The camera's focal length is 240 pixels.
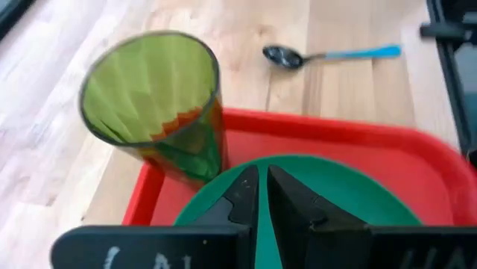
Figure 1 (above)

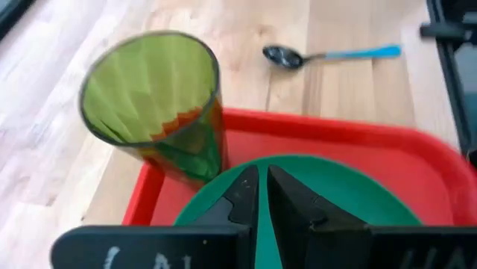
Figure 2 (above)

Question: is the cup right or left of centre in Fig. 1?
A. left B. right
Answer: A. left

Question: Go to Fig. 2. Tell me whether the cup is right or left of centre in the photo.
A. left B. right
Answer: A. left

